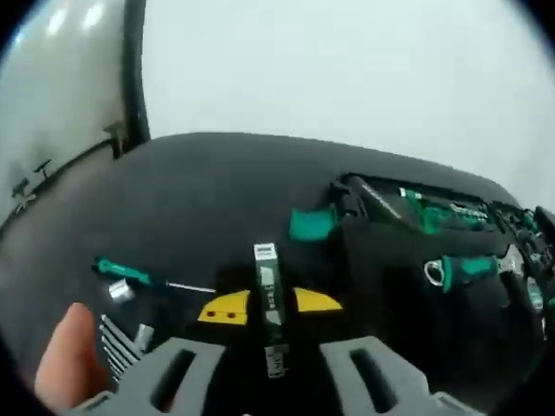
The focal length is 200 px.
The open toolbox @ x=386, y=288 and the small metal socket @ x=120, y=291 sit about 18 cm from each other.
The distance between the lens and the green-handled screwdriver @ x=126, y=272 is 12 cm.
From the viewpoint of this photo, the black table @ x=208, y=195 is 23 cm away.
Of the open toolbox @ x=386, y=288 and the green block @ x=311, y=225, the one farther from the camera is the green block.
Between the spot at x=221, y=94 and the small metal socket @ x=120, y=291, the object deeper in the scene is the spot at x=221, y=94.
The spot at x=237, y=163 is at a depth of 30 cm.
From the viewpoint of this photo, the spot at x=234, y=94 is 39 cm away.
The range from the camera to the spot at x=428, y=247 is 12 cm.
